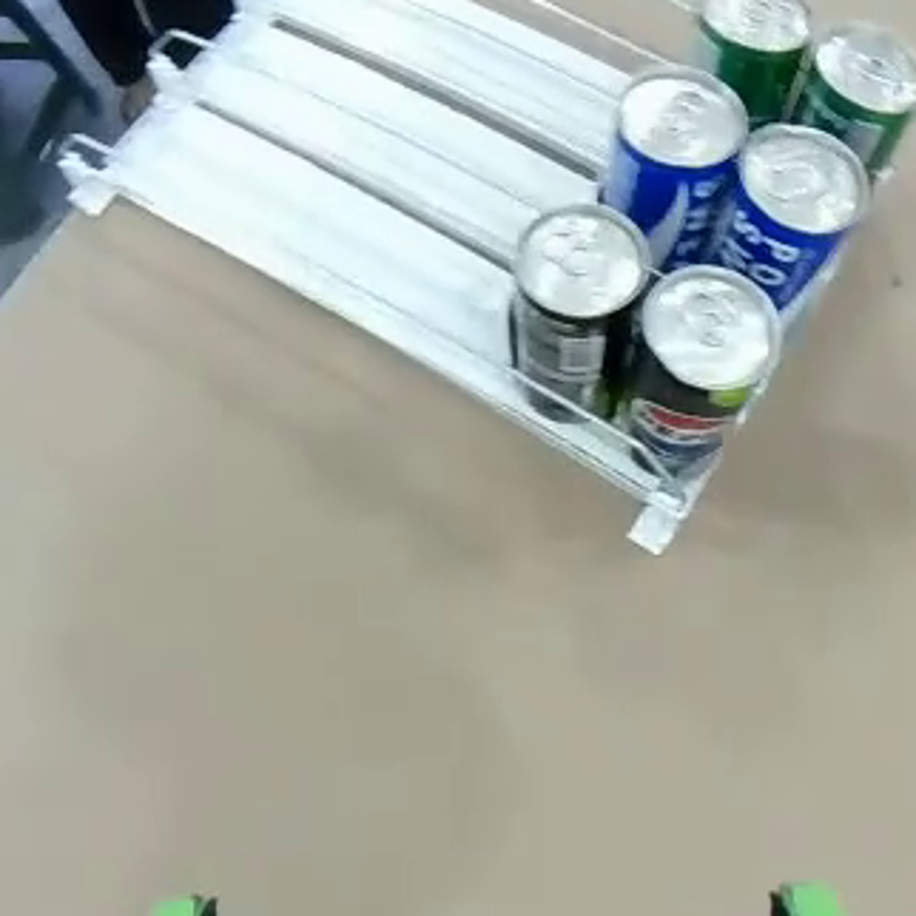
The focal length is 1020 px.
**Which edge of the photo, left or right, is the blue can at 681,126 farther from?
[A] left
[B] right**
[A] left

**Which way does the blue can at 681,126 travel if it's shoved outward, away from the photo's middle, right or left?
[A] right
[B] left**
[A] right

